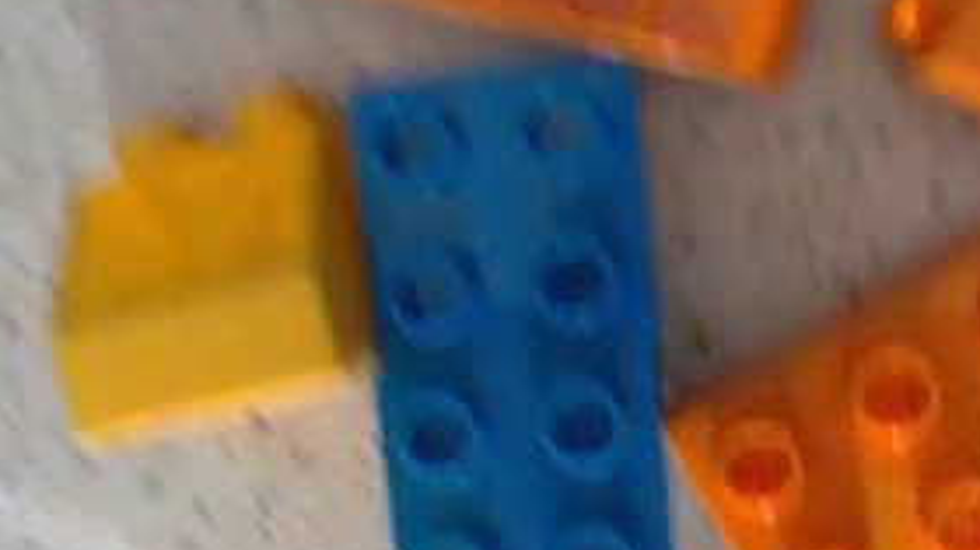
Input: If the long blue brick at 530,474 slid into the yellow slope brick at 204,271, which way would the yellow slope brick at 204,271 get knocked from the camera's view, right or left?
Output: left
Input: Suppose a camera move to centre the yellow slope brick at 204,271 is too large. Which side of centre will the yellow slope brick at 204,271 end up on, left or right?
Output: right
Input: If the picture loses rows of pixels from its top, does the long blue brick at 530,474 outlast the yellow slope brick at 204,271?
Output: yes
